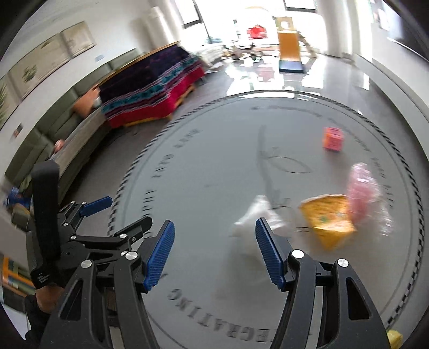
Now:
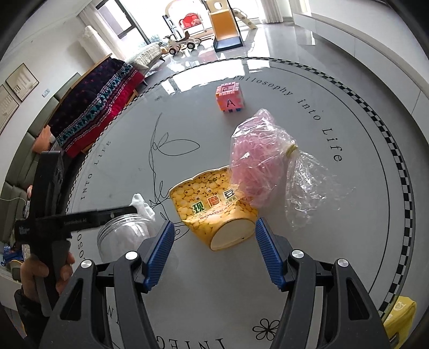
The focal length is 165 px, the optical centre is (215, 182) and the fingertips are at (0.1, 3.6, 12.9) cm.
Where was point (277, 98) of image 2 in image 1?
[360, 151]
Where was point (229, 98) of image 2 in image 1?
[334, 141]
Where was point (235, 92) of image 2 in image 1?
[341, 139]
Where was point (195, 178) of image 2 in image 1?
[320, 198]
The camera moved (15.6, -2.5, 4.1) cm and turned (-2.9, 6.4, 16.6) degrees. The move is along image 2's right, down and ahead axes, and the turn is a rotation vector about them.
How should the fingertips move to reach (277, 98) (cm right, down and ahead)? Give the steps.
Same point in image 1: (360, 151)
Lens distortion: too large to triangulate
Estimated depth ≈ 24.7 cm
Right of the camera ≈ 10.9 cm
Down from the camera ≈ -14.5 cm
From the fingertips = (right, down, depth) − fingertips = (10.9, -14.5, 24.7) − (0.1, 3.6, 12.9) = (10.8, -18.1, 11.8) cm
Would the fingertips close on that exact spot? no
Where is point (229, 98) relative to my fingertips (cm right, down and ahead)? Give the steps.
Same point in image 1: (334, 141)
Lens distortion: too large to triangulate
Estimated depth ≈ 24.0 cm
Right of the camera ≈ 2.4 cm
Down from the camera ≈ -13.3 cm
From the fingertips = (right, down, depth) − fingertips = (2.4, -13.3, 24.0) − (0.1, 3.6, 12.9) = (2.3, -16.9, 11.1) cm
Would the fingertips close on that exact spot? no
